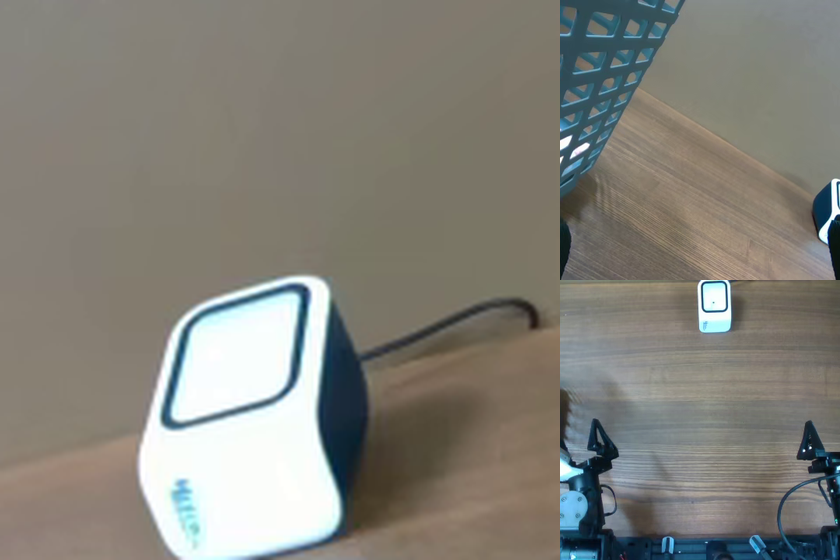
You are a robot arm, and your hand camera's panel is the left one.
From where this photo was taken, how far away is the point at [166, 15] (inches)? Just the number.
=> 24.5
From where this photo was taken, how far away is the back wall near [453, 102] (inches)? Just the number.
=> 23.4
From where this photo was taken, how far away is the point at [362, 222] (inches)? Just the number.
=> 25.2
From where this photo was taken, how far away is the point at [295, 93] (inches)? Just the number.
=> 24.4
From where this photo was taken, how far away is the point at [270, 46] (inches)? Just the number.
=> 24.1
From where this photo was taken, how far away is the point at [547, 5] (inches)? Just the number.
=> 22.0
